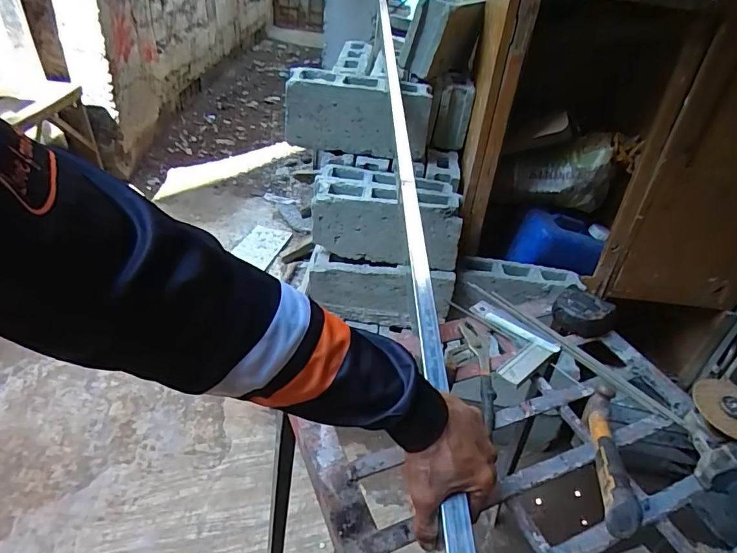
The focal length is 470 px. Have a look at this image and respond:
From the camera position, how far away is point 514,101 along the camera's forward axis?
4.054 ft

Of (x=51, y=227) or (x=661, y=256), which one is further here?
(x=661, y=256)

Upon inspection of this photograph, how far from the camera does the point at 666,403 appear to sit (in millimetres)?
646

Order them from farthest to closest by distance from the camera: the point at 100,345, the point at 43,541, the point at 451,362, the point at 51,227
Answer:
the point at 43,541 → the point at 451,362 → the point at 100,345 → the point at 51,227

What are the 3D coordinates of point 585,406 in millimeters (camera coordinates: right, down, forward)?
(302, 180, 637)

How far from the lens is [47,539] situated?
1.23m

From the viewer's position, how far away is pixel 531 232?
136.9cm

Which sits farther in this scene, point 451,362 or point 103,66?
point 103,66

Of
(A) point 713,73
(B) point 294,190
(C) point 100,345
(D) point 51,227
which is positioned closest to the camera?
(D) point 51,227

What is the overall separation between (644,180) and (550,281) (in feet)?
1.21

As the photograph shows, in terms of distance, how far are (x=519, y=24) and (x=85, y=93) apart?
1.97 metres

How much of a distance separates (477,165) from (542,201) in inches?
11.00

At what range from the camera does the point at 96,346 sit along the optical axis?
314 mm

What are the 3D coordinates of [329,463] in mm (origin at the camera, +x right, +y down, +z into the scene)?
(-43, 210, 526)

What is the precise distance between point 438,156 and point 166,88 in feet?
6.09

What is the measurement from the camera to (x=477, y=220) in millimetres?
1295

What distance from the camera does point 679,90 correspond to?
1150 mm

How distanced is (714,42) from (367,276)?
3.301ft

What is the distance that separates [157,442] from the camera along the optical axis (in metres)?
1.46

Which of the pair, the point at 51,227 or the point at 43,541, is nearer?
the point at 51,227

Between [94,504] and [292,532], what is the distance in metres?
0.54

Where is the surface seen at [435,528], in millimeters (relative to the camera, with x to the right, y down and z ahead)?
(60, 226, 418)

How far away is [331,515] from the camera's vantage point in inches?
18.94
